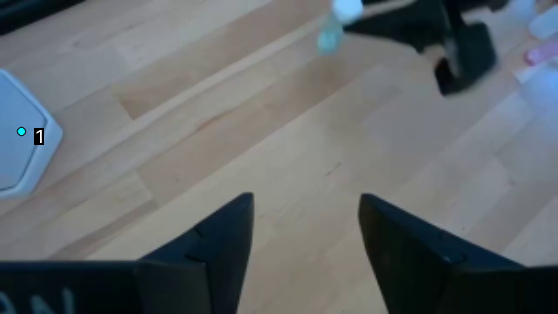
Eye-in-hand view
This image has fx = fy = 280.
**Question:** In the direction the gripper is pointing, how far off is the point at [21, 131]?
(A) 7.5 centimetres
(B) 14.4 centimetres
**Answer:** (B)

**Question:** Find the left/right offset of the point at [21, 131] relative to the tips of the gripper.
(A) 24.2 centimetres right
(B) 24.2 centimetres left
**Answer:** (B)

